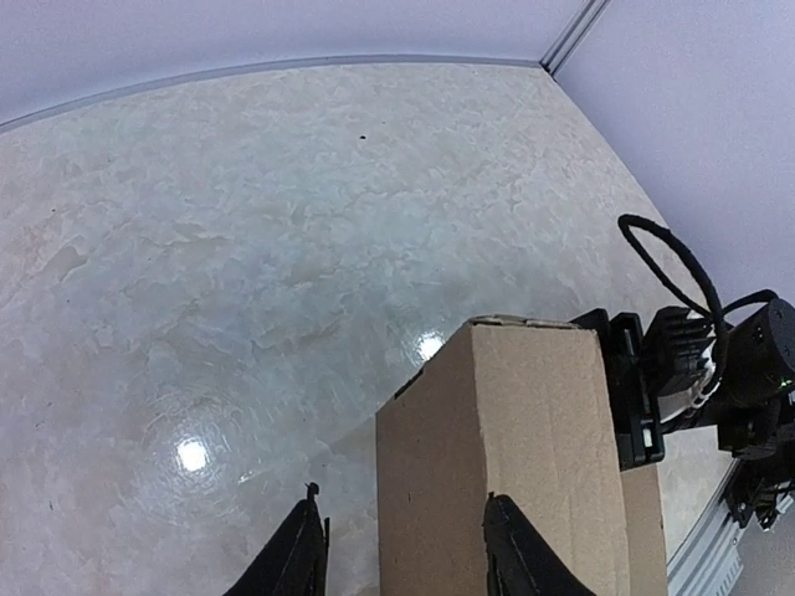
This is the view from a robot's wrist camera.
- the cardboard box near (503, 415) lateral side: right
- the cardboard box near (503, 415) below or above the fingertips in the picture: above
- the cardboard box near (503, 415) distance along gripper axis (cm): 5.7
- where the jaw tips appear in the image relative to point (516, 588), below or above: above
